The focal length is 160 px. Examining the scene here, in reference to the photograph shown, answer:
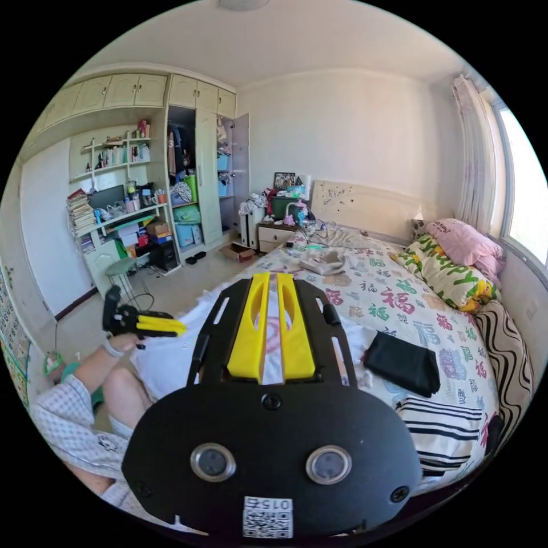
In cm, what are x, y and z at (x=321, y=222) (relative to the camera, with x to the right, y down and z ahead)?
(67.0, -74.8, 207.4)

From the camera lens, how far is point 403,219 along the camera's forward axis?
1.686 m

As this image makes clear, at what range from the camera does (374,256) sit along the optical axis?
1355 mm

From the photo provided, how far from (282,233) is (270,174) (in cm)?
120.8

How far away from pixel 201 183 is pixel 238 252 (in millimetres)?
1266

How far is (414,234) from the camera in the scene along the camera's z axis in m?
1.555

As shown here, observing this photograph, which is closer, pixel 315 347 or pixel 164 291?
pixel 315 347

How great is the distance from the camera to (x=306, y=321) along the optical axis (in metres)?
0.079

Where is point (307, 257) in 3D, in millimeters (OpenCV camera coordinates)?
(273, -150, 1227)

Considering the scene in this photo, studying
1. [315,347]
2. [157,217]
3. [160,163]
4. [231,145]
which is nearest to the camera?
[315,347]

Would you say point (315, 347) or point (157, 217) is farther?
point (157, 217)

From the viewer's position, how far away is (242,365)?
60 mm

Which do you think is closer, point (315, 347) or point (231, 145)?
point (315, 347)

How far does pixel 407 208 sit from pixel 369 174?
0.701 metres

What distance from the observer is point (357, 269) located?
1.133 meters

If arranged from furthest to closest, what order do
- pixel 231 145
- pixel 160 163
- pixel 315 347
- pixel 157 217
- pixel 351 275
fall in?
pixel 231 145
pixel 157 217
pixel 160 163
pixel 351 275
pixel 315 347

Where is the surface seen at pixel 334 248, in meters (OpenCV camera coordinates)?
(0.622, -0.291, 1.531)

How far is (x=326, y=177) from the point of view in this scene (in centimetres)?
203.5

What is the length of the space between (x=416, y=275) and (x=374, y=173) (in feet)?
5.100

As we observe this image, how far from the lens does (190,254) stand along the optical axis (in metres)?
2.443

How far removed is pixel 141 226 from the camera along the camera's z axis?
1876mm

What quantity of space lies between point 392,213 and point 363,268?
135.1cm

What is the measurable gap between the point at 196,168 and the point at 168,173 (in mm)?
452
